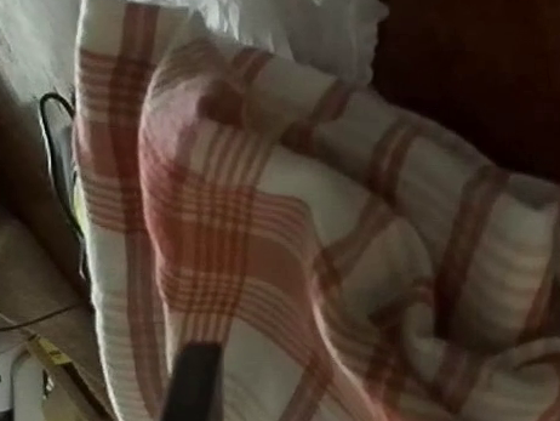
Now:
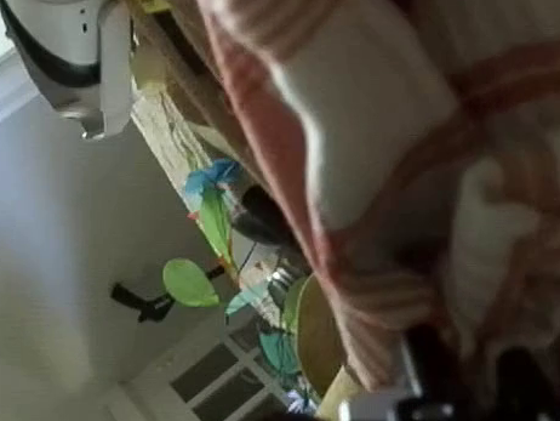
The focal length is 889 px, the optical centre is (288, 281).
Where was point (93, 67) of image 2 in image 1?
[7, 413]
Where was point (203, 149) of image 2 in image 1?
out of view
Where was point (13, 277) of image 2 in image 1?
out of view
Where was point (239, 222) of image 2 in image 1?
out of view
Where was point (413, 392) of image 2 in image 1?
on the gripper
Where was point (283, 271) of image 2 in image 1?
out of view
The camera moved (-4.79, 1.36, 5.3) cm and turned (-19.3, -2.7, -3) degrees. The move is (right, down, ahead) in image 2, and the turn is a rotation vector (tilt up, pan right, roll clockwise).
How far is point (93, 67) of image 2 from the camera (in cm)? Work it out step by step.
In image 1: (7, 413)
Lens distortion: small
Without the rotation = (7, 413) rotated by (19.3, 2.7, 3) degrees = (52, 97)
Parallax in x = 52 − 93 = -41 px
Pixels from centre = 52 − 288 = -236 px
Depth = (focal length × move right − pixels from centre × move ahead) ÷ parallax = (889 × (-4.79) − (-236) × 5.3) ÷ (-41) = (-4258.31 − (-1250.8)) ÷ (-41) = -3007.51 ÷ (-41) = 73.4 cm
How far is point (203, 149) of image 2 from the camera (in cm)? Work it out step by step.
In image 1: out of view, so can't triangulate
Depth by eye ≈ 81.2 cm
